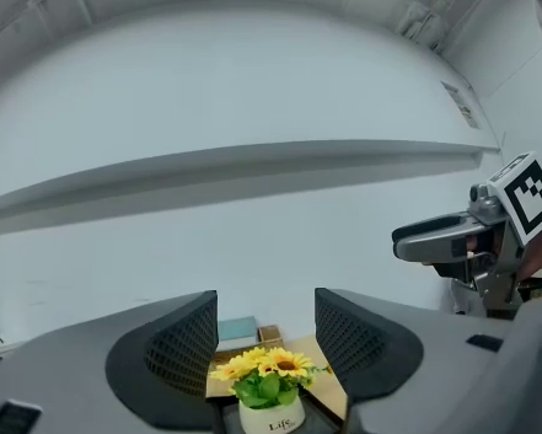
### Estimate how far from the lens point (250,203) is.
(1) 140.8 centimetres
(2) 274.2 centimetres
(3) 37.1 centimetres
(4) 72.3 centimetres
(4) 72.3 centimetres

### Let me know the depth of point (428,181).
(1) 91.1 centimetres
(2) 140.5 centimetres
(1) 91.1 centimetres

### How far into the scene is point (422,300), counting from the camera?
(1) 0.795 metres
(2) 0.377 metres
(1) 0.795 metres

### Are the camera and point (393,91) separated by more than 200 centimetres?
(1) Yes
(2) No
(2) No

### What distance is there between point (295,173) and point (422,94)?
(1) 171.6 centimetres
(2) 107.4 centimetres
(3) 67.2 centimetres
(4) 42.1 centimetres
(2) 107.4 centimetres

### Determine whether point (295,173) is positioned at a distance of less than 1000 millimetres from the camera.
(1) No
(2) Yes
(2) Yes

